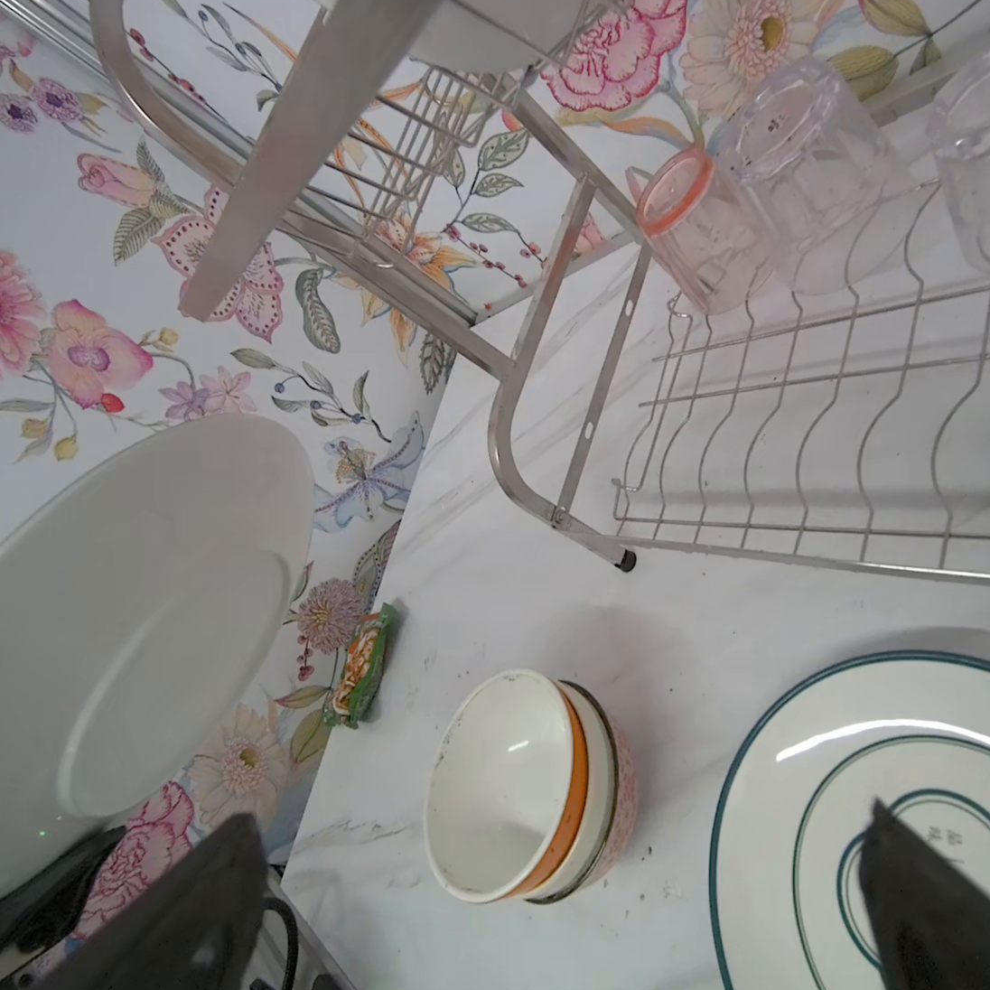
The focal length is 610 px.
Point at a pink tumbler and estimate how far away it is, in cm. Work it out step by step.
Position in the image: (705, 231)
Opposite edges: (657, 168), (751, 296)
Apparent size = √((751 − 657)² + (296 − 168)²) = 159 px
Physical size ≈ 10.2 cm
Depth = focal length × physical size ÷ apparent size = 610 × 10.2 ÷ 159 = 39.1 cm
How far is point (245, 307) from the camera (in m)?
0.762
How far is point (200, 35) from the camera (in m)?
0.634
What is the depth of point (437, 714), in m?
0.589
